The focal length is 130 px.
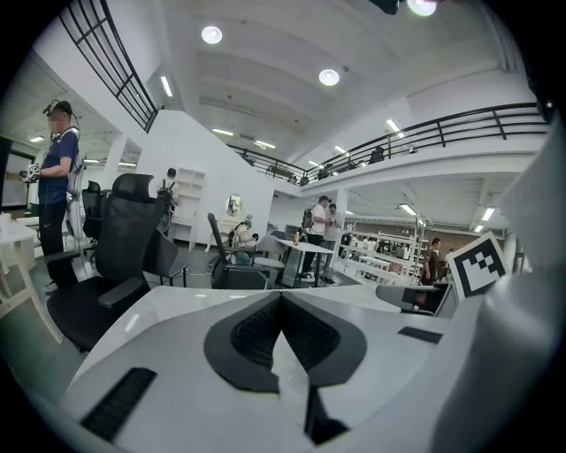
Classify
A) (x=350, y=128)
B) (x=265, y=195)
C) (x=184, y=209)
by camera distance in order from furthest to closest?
(x=350, y=128)
(x=265, y=195)
(x=184, y=209)

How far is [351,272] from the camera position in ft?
11.793

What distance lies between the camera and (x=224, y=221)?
3.065 metres

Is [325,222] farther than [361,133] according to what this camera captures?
No

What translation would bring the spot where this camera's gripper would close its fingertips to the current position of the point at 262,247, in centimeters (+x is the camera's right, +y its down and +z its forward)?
(-27.3, 26.4, 184.3)

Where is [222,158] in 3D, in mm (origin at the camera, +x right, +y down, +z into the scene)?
(-1440, -1683, 2982)

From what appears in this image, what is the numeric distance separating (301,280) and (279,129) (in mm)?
6943

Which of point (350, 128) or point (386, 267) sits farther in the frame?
point (350, 128)

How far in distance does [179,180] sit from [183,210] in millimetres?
720

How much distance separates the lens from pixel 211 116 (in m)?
5.198

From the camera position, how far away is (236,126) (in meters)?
5.990

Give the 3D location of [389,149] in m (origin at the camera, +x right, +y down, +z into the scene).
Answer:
(2.421, -1.704, 2.214)

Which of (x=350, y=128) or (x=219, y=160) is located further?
(x=350, y=128)

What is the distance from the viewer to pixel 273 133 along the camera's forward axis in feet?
20.503

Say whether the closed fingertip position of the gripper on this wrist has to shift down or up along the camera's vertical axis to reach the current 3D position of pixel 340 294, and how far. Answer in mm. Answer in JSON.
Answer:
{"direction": "down", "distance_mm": 247}

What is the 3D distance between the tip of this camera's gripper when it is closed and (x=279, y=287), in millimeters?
2023

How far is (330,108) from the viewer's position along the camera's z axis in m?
4.051

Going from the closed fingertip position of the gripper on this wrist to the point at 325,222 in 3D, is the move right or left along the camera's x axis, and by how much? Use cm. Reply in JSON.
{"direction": "right", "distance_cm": 87.0}

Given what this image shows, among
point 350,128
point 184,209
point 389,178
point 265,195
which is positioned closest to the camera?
point 389,178

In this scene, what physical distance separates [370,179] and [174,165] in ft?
15.035

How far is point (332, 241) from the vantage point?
10.157 feet

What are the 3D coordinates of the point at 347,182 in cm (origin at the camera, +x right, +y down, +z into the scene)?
(178.1, -115.2, 323.6)

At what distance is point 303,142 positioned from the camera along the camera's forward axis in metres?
6.007

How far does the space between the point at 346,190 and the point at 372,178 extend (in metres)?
0.903

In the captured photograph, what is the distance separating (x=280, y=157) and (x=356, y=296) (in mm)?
8965

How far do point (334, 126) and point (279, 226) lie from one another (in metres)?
4.771

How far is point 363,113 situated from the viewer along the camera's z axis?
291.2 cm
